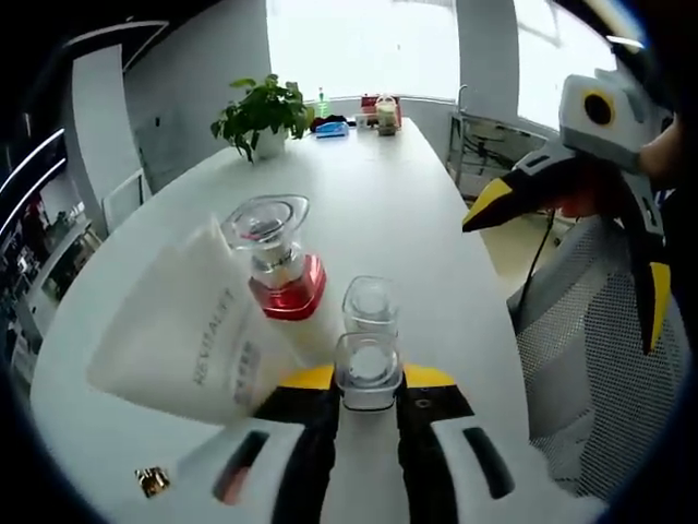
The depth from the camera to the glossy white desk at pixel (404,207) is 0.416 m.
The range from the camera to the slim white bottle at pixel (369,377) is 0.084 m.
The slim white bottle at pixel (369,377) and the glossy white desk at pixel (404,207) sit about 0.374 m from each other.
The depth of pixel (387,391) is 0.082 m.
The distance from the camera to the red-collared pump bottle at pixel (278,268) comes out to 0.099 m.
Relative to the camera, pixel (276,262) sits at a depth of 0.097 m.
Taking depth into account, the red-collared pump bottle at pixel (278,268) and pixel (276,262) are 0.003 m apart.
